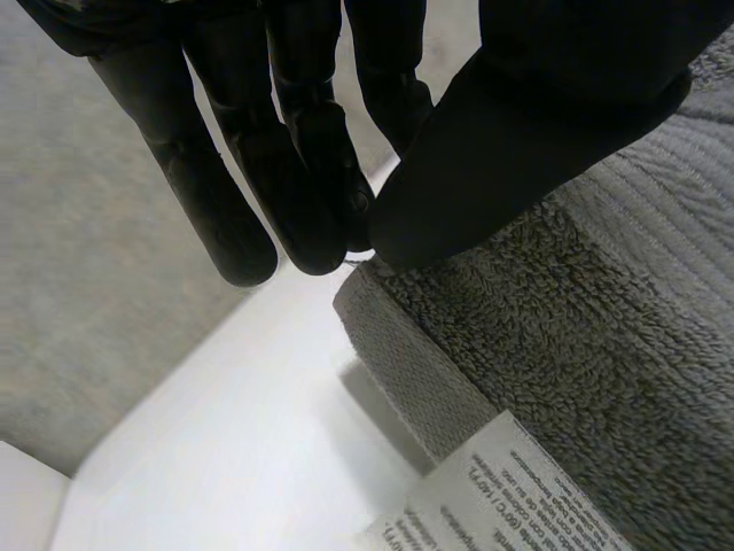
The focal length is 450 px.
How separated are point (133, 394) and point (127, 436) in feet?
0.221

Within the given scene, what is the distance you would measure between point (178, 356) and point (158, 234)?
0.166m

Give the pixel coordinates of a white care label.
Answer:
[505,499]

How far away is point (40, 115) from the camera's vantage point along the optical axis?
1.642ft

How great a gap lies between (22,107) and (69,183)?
0.290 ft

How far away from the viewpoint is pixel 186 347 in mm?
611

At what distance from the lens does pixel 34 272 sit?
526 millimetres

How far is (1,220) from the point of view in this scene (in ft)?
1.652

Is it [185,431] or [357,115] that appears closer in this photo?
[185,431]

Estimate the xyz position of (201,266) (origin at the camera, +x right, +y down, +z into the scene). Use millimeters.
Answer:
(-223, -17, 601)

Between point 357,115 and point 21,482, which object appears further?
point 357,115

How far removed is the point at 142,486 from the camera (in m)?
0.439

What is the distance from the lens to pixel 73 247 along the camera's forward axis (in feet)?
1.763

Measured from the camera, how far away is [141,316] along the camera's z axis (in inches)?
22.94

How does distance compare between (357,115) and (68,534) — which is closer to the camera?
(68,534)

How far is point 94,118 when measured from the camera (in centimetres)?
52.1

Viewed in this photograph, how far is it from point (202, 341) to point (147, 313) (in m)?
0.079

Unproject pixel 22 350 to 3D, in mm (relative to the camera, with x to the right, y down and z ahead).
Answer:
(-415, 86, 535)
